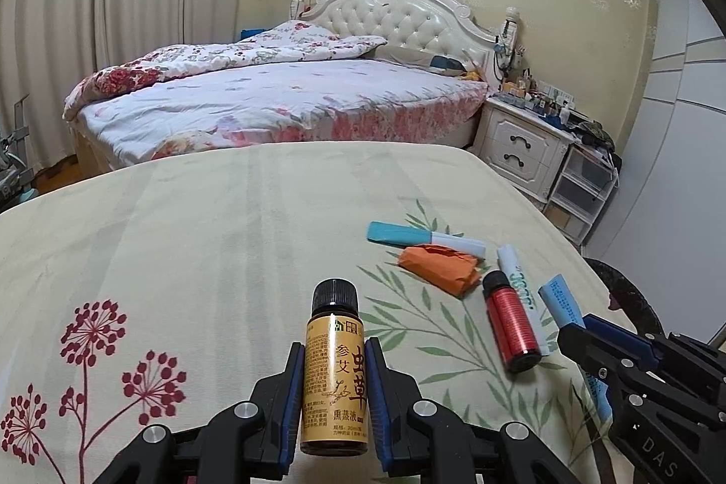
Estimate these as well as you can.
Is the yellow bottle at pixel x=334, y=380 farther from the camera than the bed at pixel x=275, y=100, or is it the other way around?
Looks like the bed.
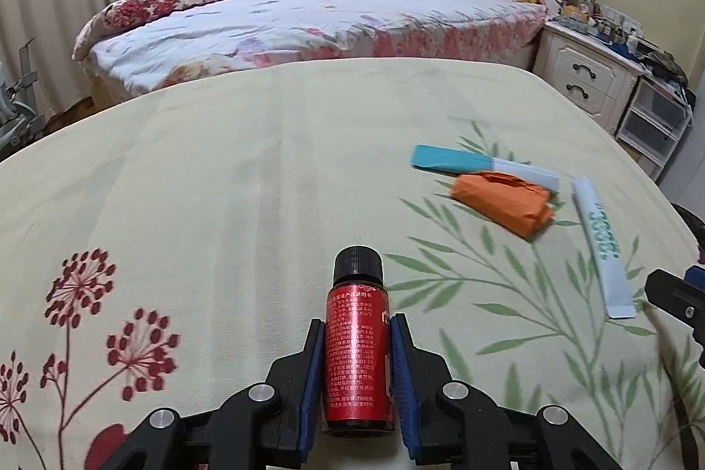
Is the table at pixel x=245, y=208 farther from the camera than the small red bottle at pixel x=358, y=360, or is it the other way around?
Looks like the table.
